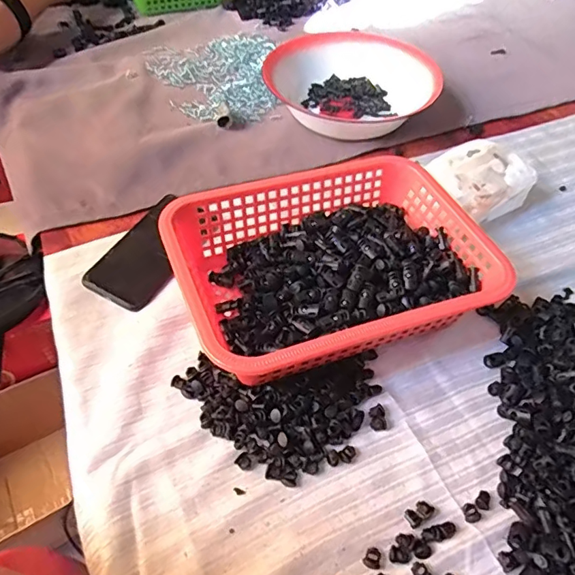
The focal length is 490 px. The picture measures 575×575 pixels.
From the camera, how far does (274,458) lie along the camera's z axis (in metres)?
0.416

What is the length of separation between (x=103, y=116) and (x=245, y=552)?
23.35 inches

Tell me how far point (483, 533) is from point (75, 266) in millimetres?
467

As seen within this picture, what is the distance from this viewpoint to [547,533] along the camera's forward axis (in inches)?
14.76

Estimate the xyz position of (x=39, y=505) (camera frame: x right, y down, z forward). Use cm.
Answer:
(-42.8, 37.7, 84.3)

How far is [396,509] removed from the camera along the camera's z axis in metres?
0.398

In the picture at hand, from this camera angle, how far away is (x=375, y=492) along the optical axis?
40.8 cm

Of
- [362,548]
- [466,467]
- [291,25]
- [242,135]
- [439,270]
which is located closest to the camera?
[362,548]

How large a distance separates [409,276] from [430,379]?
102mm

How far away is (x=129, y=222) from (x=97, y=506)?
1.046 feet

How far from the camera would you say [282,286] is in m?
0.480

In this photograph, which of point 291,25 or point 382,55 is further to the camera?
point 291,25

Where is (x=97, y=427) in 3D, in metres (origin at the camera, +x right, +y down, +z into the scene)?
(-0.166, 0.122, 0.427)

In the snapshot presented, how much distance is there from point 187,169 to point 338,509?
0.452 meters

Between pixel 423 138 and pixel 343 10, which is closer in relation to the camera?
pixel 423 138

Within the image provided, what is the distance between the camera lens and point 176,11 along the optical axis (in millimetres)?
887

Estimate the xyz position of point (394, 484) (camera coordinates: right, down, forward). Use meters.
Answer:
(0.091, 0.166, 0.412)

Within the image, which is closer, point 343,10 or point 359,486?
point 359,486

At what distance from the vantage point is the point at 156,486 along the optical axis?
0.402m

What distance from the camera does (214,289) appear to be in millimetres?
516

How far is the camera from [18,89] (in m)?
0.707

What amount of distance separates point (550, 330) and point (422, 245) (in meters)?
0.148

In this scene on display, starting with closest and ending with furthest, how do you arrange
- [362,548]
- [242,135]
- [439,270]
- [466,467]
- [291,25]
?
[362,548] < [466,467] < [439,270] < [242,135] < [291,25]
